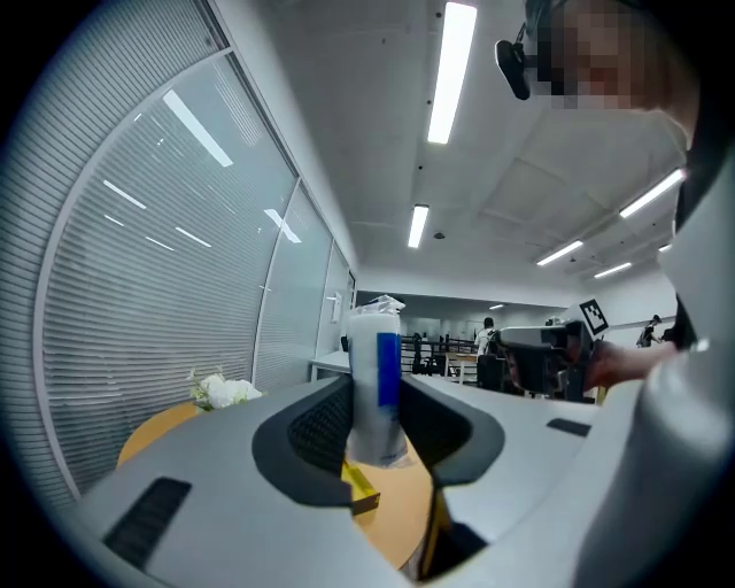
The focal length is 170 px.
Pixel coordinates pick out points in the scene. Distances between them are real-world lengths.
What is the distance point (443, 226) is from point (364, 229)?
192.0 cm

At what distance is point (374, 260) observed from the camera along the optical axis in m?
4.45

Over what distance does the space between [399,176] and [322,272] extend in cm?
201.7

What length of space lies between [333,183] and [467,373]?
15.768 ft

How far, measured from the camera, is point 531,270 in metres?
4.00

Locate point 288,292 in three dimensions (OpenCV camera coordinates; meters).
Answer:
(-0.689, -0.004, 1.402)

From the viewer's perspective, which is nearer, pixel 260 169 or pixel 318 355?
pixel 260 169

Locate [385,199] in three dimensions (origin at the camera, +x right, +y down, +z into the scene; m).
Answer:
(0.299, -1.789, 3.073)

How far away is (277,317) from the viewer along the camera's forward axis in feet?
4.13

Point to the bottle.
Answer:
[376,385]

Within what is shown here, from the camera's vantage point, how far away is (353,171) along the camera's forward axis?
2.49m

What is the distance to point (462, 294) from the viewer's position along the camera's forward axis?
411.2 cm

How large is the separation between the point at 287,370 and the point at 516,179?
4286 mm

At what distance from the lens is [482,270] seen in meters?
4.15

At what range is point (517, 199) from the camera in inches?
99.86

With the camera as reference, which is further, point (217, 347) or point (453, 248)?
point (453, 248)

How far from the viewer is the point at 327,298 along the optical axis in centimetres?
237.1

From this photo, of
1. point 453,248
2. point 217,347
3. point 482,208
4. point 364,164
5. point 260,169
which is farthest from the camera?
point 453,248
